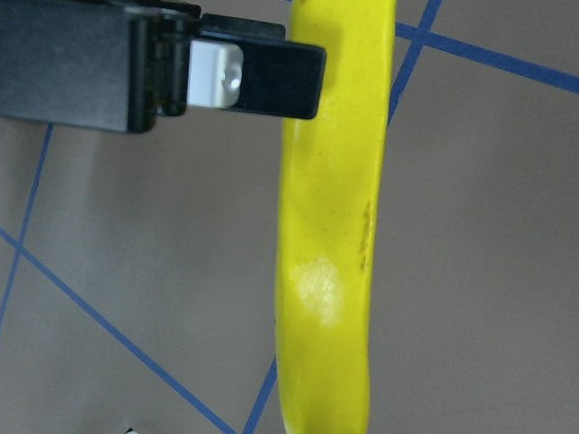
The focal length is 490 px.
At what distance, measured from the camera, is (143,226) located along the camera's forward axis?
0.532 meters

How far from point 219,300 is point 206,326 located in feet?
0.109

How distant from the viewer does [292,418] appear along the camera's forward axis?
16.0 cm

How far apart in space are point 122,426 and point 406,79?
1.579ft

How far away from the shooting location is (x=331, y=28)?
143 mm

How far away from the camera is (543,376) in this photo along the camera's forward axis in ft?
1.111

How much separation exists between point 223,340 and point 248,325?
0.119ft

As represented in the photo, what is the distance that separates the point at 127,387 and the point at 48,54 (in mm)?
520

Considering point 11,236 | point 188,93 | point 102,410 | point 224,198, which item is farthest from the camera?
point 11,236

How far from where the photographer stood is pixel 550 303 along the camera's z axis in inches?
13.13

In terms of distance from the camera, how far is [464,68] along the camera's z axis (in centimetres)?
35.3

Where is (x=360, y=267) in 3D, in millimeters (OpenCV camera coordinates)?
(22, 15, 152)

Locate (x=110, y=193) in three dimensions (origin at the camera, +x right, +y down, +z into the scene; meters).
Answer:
(-0.202, -0.027, 0.557)

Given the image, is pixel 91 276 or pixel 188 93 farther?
pixel 91 276

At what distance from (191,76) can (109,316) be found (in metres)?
0.506

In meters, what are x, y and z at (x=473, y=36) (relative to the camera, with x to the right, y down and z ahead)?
(0.133, -0.130, 0.349)

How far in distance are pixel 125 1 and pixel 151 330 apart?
465 millimetres

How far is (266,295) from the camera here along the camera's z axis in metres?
0.455

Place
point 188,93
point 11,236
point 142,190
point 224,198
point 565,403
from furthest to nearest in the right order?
point 11,236 > point 142,190 > point 224,198 > point 565,403 > point 188,93

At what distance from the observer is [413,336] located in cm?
38.5

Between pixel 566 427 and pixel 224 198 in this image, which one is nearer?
pixel 566 427

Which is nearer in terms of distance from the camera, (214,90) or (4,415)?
(214,90)

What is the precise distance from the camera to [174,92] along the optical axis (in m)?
0.118
